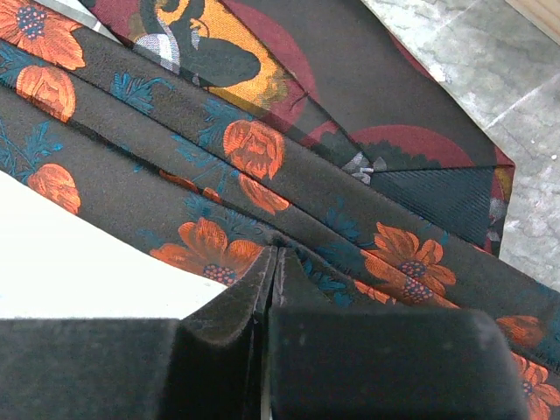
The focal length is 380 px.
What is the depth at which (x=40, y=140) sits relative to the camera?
14.4 cm

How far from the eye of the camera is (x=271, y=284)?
103 millimetres

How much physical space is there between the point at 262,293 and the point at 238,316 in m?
0.01

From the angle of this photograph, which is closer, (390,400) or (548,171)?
(390,400)

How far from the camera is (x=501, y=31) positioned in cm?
13.1

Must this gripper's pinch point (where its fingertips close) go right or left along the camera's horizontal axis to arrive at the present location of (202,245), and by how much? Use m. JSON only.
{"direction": "left", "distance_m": 0.029}

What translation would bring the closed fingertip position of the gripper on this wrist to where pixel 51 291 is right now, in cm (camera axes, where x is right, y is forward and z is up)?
(-9.9, 1.9, -1.8)

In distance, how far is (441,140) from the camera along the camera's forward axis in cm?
13.3

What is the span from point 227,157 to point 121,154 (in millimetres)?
41

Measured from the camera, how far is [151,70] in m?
0.14

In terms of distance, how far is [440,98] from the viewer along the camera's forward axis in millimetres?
132

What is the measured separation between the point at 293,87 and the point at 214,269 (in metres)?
0.08

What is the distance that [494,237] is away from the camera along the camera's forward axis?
0.14m

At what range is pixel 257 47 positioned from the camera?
0.439 feet

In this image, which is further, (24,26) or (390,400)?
(24,26)

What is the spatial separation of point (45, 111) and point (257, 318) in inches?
4.82

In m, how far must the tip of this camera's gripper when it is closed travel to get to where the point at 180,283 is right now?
0.04

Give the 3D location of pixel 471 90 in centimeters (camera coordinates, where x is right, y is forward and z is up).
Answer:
(7.0, 13.6, 4.4)

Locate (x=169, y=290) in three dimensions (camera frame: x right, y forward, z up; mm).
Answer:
(-47, 164, -34)

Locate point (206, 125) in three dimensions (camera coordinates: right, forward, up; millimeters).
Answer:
(-26, 137, 30)

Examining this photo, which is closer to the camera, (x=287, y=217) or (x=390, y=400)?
(x=390, y=400)

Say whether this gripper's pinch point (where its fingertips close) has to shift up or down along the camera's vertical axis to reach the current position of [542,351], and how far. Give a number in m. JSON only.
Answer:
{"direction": "down", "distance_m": 0.039}

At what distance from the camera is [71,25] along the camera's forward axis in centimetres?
13.6

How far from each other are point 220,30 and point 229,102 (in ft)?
0.08
